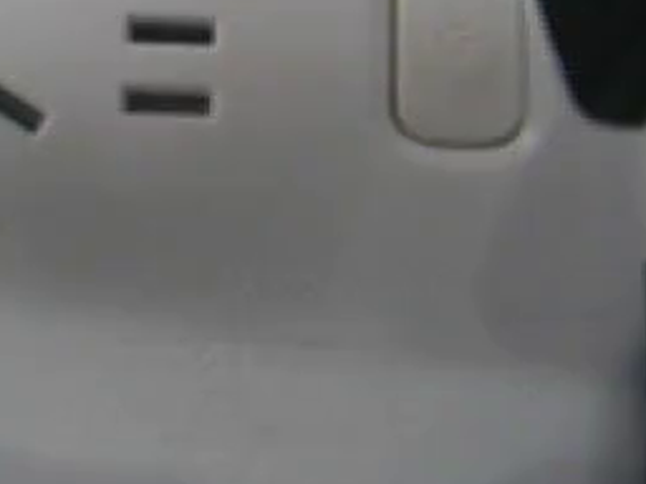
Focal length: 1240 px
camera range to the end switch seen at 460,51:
10.3cm
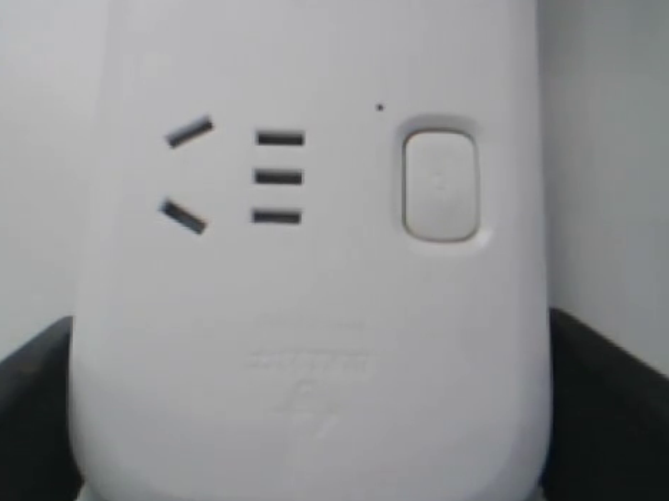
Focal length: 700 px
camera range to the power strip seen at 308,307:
9.9cm
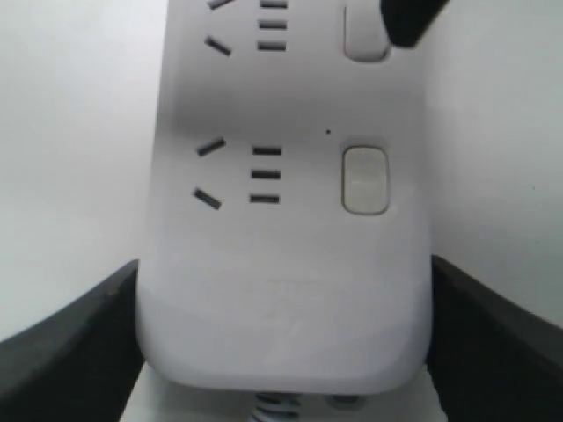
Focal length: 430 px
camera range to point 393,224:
10.0cm
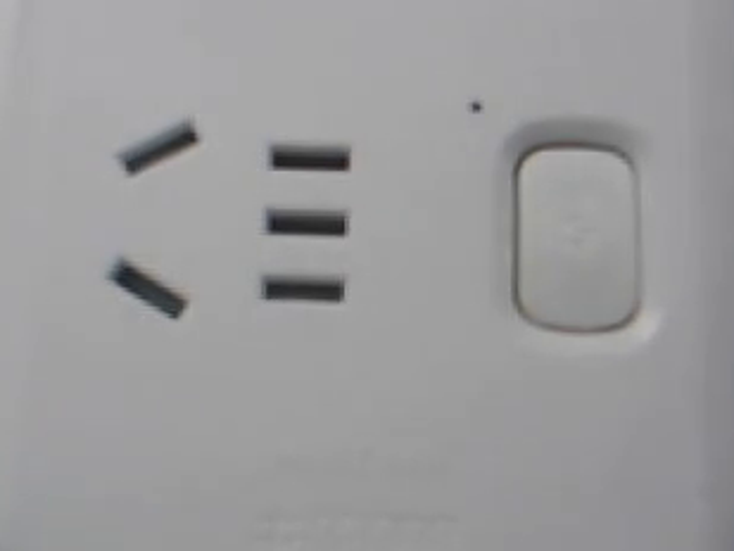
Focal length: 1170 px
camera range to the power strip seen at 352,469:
9.6cm
